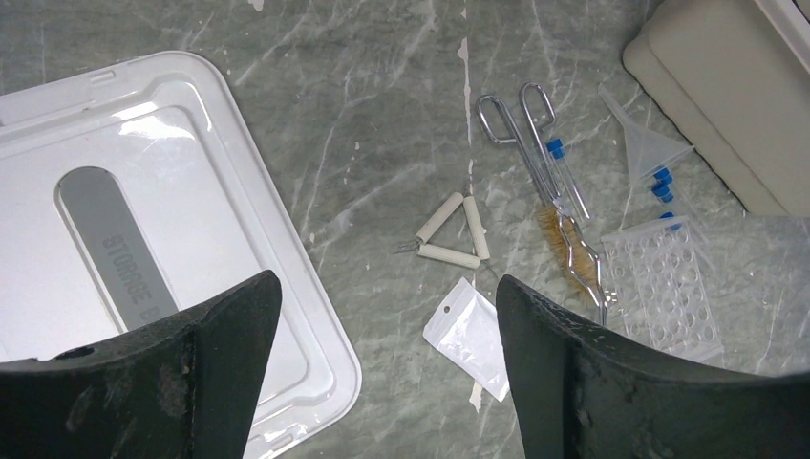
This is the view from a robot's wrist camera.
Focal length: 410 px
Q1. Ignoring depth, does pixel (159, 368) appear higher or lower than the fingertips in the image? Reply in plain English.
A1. In the image, pixel (159, 368) appears lower than the fingertips.

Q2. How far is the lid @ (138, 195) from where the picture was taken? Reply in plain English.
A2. The z-distance from the camera to the lid @ (138, 195) is 0.274 meters.

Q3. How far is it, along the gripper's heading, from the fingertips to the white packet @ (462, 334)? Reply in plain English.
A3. Measured along the approach axis, the fingertips are short of the white packet @ (462, 334) by 0.071 meters.

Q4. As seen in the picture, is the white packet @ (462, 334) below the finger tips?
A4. Yes.

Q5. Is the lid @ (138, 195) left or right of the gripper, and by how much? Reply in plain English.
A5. The side-to-side move that centers the gripper on the lid @ (138, 195) is 0.172 meters left.

